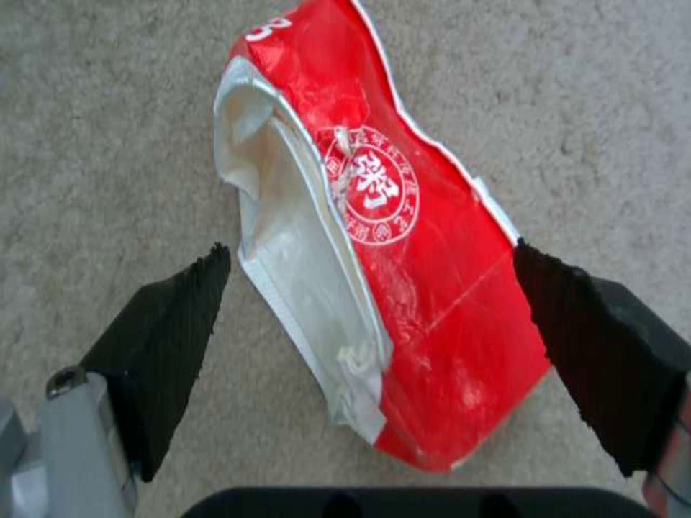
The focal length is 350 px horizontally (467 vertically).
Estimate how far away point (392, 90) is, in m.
0.16
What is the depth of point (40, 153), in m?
0.14
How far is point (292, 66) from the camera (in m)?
0.14
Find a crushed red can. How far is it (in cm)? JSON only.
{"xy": [378, 249], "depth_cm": 12.0}
